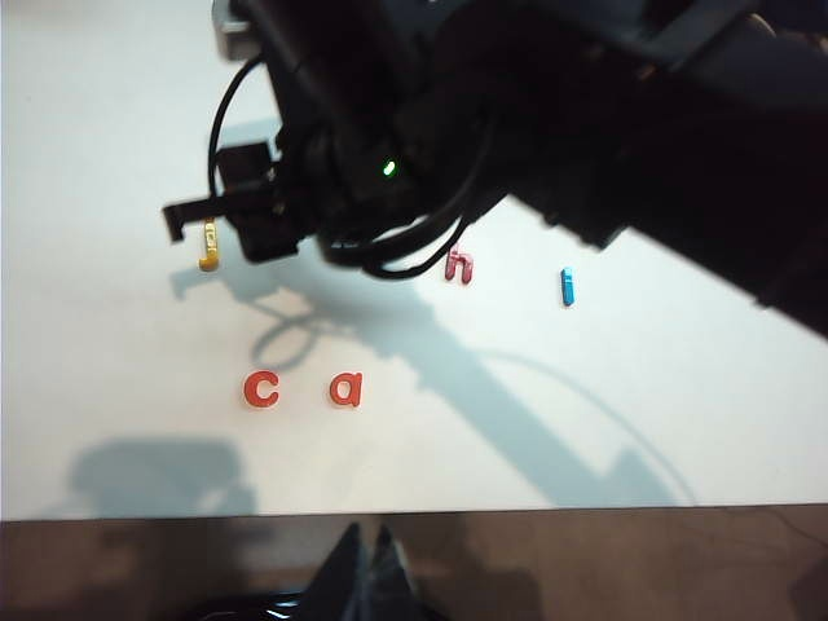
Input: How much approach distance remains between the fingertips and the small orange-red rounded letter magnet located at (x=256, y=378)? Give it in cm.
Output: 26.2 cm or so.
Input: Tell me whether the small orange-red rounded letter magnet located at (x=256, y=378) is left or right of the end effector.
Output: From what I can see, left.
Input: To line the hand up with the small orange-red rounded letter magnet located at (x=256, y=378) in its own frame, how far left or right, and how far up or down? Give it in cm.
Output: The gripper should go 10.8 cm to the left and 15.4 cm down.
